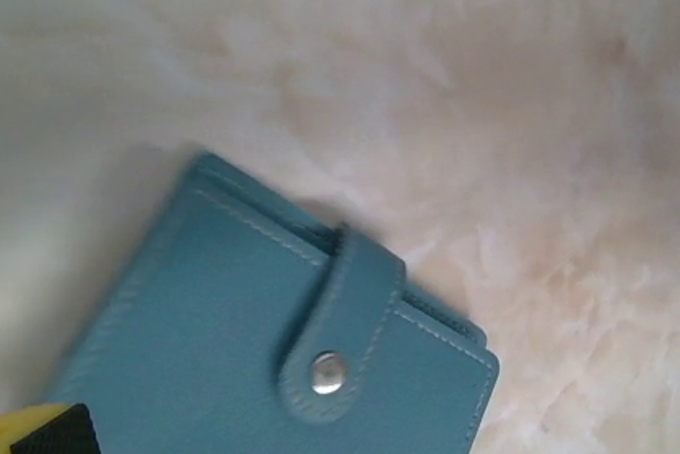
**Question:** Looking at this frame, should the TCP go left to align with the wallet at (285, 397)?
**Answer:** yes

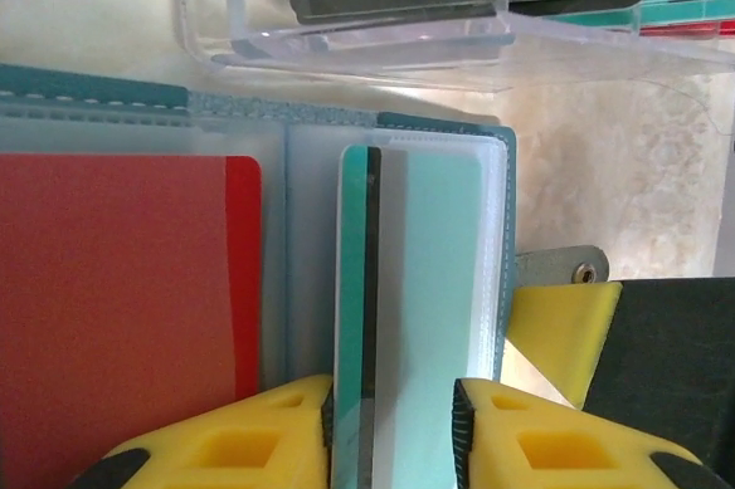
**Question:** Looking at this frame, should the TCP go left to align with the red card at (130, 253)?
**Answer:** yes

